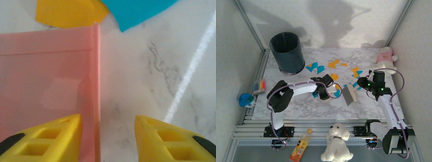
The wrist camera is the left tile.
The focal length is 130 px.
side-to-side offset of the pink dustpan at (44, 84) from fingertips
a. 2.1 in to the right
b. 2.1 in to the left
b

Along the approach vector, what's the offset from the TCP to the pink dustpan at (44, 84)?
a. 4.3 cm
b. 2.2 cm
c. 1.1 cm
b

